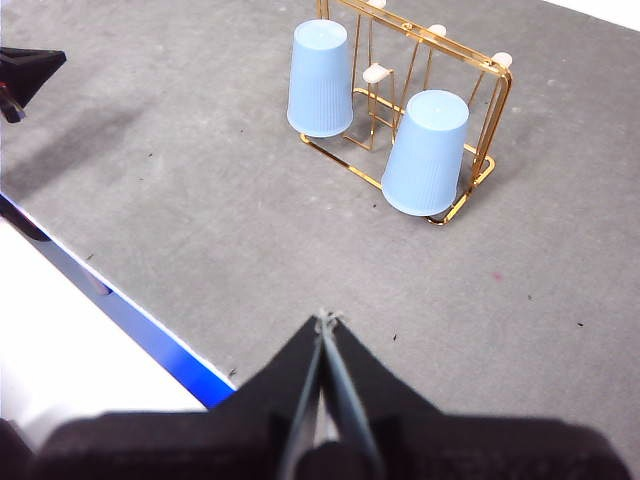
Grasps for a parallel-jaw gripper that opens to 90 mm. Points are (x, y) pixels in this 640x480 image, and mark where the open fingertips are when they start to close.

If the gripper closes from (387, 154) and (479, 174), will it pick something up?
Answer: No

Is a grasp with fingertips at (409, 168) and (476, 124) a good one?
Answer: No

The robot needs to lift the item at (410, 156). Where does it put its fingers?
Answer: [[386, 133], [475, 150]]

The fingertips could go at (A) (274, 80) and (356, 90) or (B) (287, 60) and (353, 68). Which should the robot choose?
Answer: B

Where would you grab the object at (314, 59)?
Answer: [[282, 67], [360, 64]]

